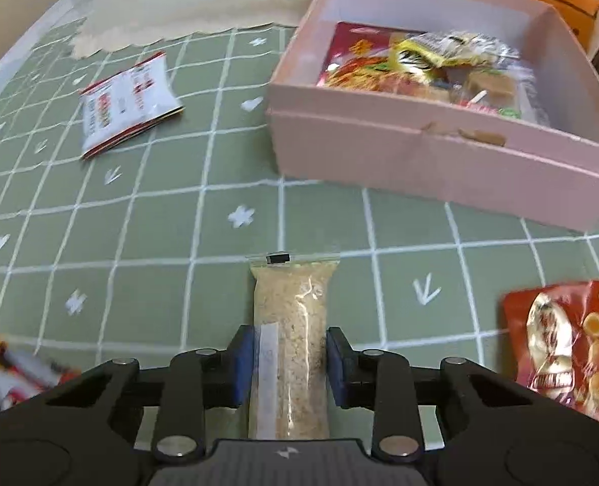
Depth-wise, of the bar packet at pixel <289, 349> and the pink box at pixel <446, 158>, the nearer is the bar packet.
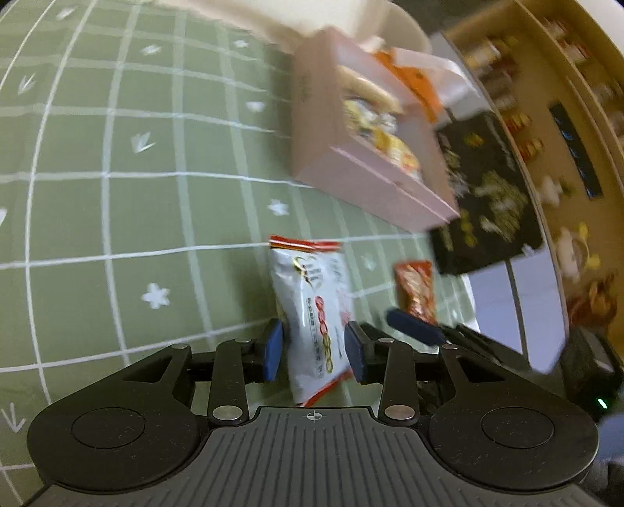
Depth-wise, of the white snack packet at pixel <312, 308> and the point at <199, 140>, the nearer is the white snack packet at pixel <312, 308>.
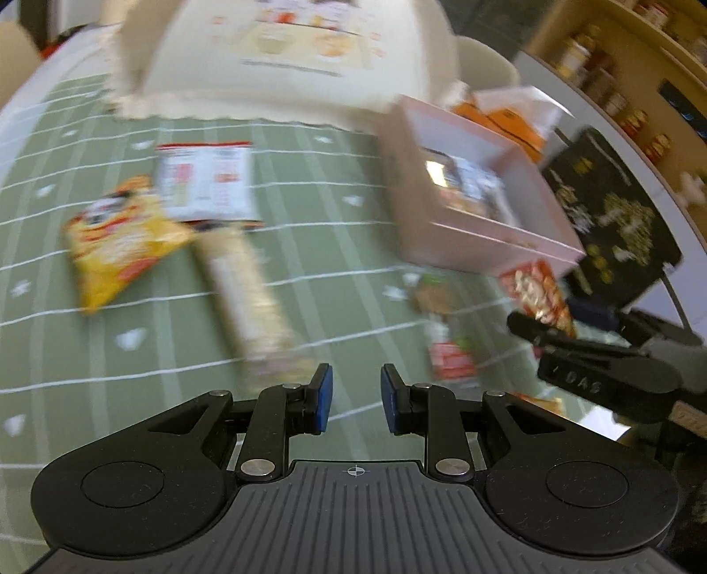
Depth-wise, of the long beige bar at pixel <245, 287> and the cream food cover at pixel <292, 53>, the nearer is the long beige bar.
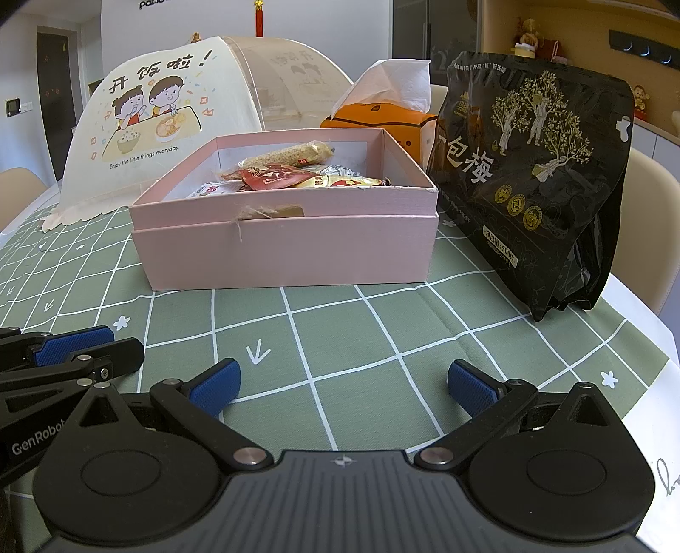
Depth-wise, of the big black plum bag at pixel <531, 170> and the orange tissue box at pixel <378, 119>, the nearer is the big black plum bag.
